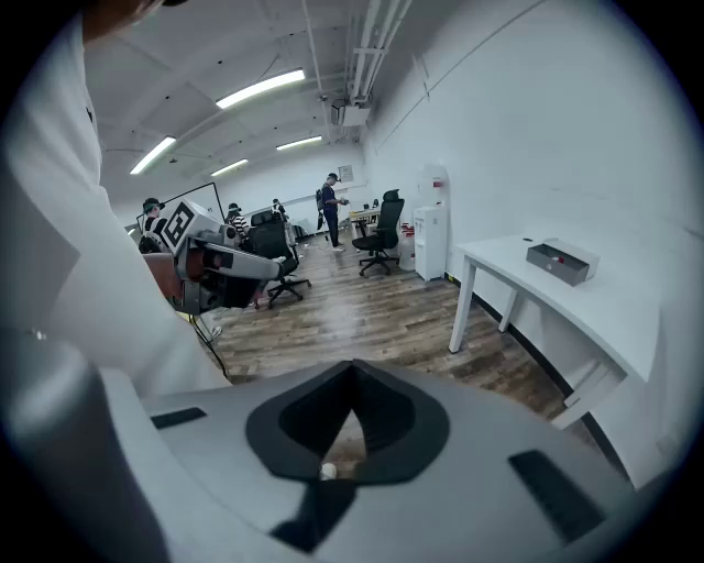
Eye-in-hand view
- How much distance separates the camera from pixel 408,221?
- 254.2 cm
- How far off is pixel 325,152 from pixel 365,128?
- 143.8 cm
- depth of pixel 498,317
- 109.3 cm
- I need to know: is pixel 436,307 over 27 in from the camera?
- yes
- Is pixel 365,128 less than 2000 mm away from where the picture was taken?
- no
